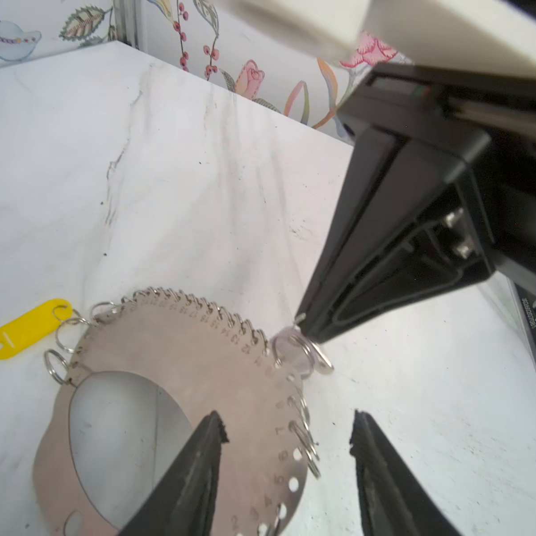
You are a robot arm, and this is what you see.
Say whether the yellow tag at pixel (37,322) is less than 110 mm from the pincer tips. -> No
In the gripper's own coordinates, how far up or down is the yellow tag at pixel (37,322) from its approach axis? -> Down by 40 mm
